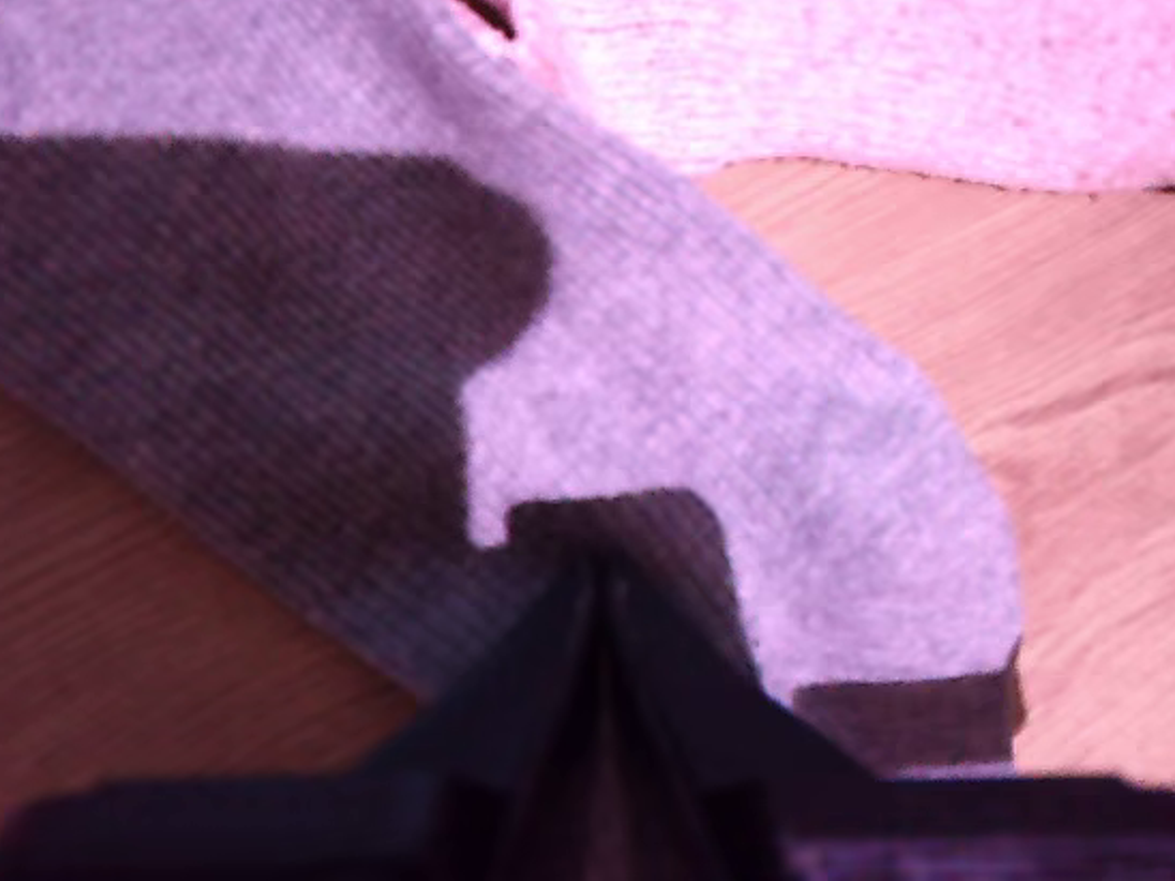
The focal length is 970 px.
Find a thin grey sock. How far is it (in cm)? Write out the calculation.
Pixel: (725, 322)
Endpoints: (285, 599), (629, 147)
Span in pixels = sqrt((629 - 285)**2 + (599 - 147)**2) = 568 px
Physical span ~ 7.7 cm
Distance = focal length * physical span / span in pixels = 970 * 7.7 / 568 = 13.1 cm
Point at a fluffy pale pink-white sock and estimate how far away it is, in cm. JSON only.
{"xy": [899, 5], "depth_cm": 15.8}
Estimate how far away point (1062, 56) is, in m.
0.161
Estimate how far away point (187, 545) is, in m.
0.124
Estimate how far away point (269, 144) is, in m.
0.131
